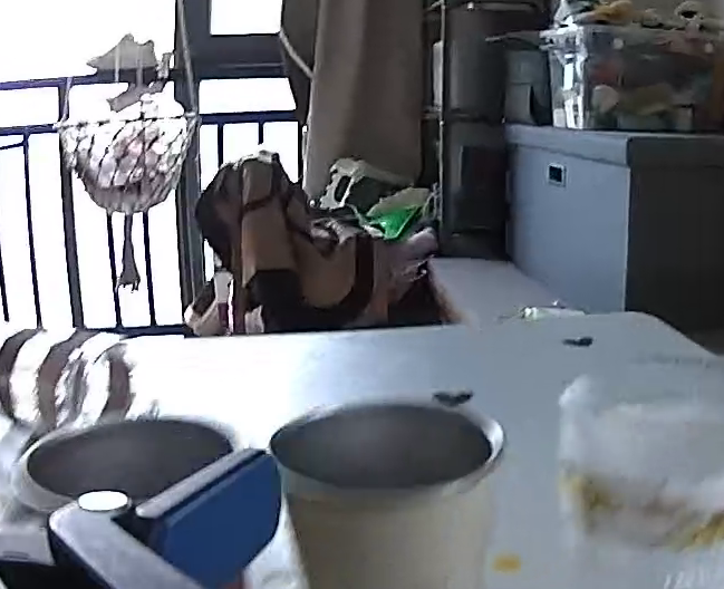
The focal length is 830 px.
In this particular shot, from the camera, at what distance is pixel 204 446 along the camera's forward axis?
0.300 m

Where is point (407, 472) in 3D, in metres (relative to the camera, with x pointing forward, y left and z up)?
(0.303, -0.016, -0.066)

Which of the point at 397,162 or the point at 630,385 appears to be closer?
the point at 630,385

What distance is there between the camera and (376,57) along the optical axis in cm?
256.8

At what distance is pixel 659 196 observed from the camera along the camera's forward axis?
139.3 centimetres

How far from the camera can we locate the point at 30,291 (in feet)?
9.236

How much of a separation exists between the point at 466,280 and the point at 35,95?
1.688 meters

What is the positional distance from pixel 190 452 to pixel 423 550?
9.4 centimetres

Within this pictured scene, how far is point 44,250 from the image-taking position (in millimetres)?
2783

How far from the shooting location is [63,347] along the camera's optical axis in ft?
1.729

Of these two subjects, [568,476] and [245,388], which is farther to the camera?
[245,388]

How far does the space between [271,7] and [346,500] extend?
262.4 centimetres

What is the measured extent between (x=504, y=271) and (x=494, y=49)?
57.9 cm

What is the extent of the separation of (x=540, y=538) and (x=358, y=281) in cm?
146.0

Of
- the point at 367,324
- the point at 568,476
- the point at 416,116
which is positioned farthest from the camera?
the point at 416,116

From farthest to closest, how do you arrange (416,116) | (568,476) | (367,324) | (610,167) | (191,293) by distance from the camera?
1. (191,293)
2. (416,116)
3. (367,324)
4. (610,167)
5. (568,476)

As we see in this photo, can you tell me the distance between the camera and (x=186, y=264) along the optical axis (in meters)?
2.851

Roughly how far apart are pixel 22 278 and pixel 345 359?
2.415 meters

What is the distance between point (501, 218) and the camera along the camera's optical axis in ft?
7.033

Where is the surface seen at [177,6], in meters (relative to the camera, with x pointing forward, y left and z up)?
(2.646, 0.656, 0.949)

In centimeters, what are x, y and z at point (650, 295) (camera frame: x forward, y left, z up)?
(144.0, -52.2, -0.3)

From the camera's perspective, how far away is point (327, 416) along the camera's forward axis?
0.316 meters

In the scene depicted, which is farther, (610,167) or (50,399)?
(610,167)
